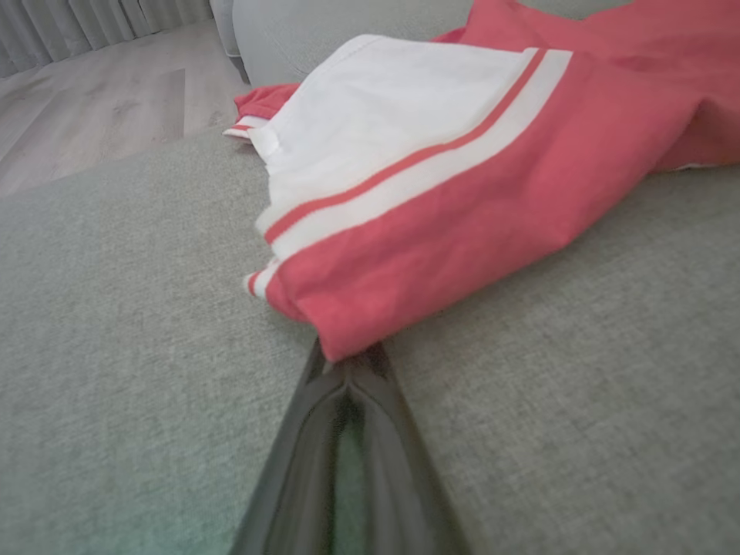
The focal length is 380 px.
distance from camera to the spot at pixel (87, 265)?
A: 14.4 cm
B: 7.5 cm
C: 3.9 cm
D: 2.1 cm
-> A
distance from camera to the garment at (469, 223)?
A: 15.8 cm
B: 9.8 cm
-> B
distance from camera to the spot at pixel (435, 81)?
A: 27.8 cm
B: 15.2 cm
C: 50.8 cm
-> B
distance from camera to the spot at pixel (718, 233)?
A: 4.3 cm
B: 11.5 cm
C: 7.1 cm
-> B
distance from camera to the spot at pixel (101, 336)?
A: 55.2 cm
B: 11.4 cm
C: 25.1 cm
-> B
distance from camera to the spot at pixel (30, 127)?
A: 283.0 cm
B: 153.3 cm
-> B
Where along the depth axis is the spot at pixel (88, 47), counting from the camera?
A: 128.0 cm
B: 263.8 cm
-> B
